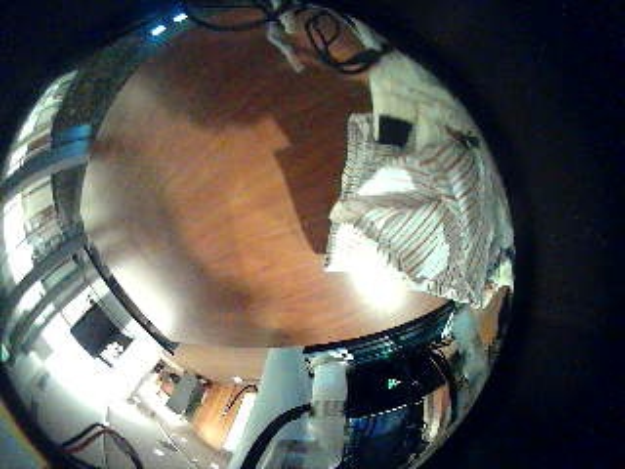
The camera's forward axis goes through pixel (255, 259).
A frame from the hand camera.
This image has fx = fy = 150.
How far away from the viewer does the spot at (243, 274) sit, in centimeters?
20.4 centimeters
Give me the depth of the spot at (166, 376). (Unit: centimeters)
451.9 centimeters
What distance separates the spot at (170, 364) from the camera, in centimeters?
470.8 centimeters
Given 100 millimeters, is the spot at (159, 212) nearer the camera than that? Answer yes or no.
no
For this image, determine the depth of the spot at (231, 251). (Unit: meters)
0.190 meters
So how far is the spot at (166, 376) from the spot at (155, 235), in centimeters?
746.2 centimeters
